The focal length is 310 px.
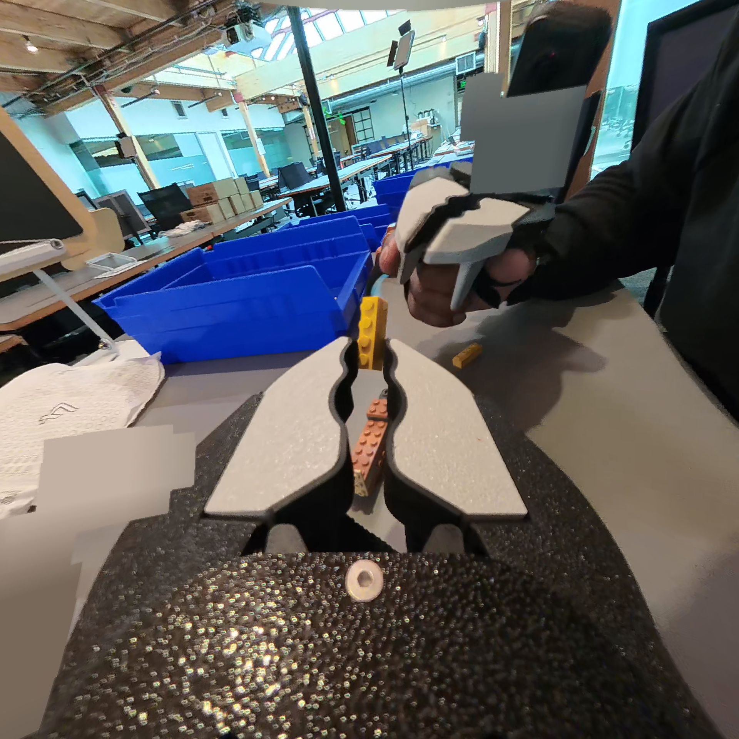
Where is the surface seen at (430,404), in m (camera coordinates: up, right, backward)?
(-0.010, 0.018, -0.090)

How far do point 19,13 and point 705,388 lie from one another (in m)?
7.506

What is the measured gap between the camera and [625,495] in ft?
0.564

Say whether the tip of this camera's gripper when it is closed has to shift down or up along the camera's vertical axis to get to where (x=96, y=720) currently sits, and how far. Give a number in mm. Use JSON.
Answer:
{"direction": "down", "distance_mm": 53}

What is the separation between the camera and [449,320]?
264 mm

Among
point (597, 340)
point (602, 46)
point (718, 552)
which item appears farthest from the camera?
point (597, 340)

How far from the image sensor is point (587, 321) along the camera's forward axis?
0.307m

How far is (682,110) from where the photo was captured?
0.269m

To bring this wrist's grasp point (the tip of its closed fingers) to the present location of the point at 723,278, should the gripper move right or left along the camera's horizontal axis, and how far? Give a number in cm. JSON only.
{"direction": "right", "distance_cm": 23.9}

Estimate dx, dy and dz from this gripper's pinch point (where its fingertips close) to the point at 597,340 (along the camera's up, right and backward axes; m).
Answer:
(0.015, 0.208, -0.139)

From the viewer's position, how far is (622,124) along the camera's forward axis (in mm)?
3625

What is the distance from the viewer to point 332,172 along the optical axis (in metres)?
1.409

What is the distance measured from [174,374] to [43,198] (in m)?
0.304

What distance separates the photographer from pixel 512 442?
3.09 inches

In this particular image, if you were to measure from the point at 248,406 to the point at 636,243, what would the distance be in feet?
1.326

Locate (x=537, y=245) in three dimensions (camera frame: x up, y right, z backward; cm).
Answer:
(12.0, 16.3, -30.0)

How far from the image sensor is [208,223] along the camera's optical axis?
248.8cm

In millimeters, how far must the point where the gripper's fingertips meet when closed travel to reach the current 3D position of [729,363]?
246

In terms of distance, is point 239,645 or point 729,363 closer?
point 239,645

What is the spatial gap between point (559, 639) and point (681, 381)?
273mm

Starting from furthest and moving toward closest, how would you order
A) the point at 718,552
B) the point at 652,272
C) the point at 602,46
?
the point at 652,272, the point at 602,46, the point at 718,552

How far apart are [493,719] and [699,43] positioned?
3.204 ft

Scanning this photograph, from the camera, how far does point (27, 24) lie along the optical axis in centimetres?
399.8

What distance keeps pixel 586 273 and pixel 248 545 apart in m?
0.391

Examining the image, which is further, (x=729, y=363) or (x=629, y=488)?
(x=729, y=363)

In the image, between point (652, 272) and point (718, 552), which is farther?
point (652, 272)

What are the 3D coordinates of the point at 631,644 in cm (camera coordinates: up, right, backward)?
(-4.1, 3.9, -4.6)
